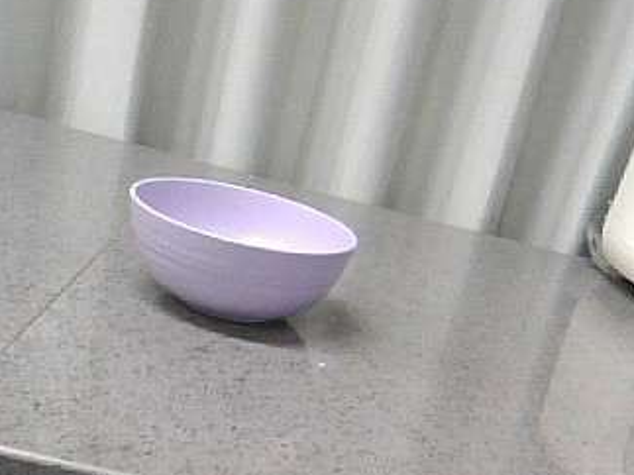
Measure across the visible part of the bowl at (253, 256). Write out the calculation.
Actual size: about 12.0 cm
Opposite edges: (133, 231), (341, 275)
Size in the image = sqrt((341 - 133)^2 + (275 - 231)^2) = 213 px
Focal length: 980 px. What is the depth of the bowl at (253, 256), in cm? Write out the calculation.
Depth = focal length * actual size / size in the image = 980 * 12.0 / 213 = 55.2 cm
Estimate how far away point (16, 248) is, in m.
0.604
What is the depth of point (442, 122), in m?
1.010
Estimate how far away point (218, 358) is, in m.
0.525
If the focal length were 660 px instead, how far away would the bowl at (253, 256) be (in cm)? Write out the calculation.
Depth = focal length * actual size / size in the image = 660 * 12.0 / 213 = 37.2 cm
